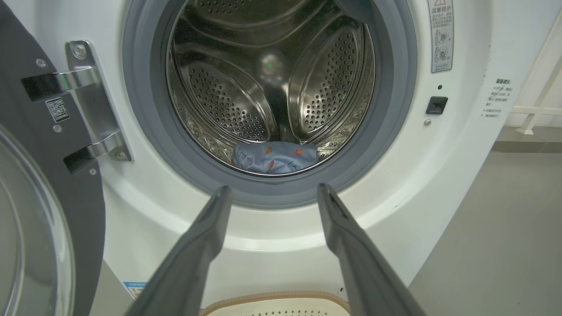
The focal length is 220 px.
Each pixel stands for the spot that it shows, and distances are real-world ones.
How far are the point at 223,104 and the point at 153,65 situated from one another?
0.349 metres

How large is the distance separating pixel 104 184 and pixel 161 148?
0.087 meters

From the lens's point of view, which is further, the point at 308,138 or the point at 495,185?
the point at 495,185

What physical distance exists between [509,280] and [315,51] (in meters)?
0.760

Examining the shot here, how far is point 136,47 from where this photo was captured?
0.672ft

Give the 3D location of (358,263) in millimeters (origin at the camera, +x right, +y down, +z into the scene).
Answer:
(24, 33, 66)

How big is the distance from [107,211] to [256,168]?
23.0 cm

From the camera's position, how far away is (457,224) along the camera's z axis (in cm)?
68.5

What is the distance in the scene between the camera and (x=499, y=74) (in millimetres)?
225

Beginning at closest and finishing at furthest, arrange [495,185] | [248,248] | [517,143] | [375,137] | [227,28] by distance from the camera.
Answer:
1. [375,137]
2. [248,248]
3. [227,28]
4. [495,185]
5. [517,143]

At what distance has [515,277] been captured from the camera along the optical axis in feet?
1.738

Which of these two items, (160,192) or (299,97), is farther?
(299,97)

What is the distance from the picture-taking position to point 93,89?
213mm

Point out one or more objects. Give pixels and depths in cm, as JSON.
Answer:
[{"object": "steel drum", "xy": [272, 79], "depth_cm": 53.0}, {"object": "washing machine door", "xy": [87, 206], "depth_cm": 21.2}]

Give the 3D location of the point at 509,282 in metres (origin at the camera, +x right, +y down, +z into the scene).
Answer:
(0.586, 0.330, 0.517)

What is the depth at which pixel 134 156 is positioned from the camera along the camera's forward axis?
26.8 centimetres

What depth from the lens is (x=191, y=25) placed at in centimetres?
46.2

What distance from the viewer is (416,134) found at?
10.92 inches
